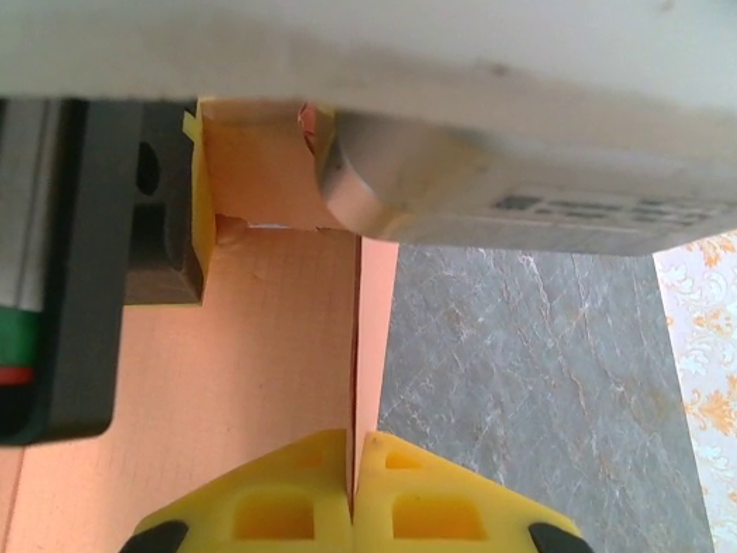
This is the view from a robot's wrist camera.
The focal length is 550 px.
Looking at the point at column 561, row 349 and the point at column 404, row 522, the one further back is the point at column 561, row 349.
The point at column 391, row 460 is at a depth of 3.2 inches.
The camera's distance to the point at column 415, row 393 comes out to 9.7 inches.
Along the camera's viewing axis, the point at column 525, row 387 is 11.8 inches out.
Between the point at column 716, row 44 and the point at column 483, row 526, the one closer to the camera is the point at column 716, row 44.
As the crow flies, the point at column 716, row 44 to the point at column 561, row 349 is 12.3 inches.
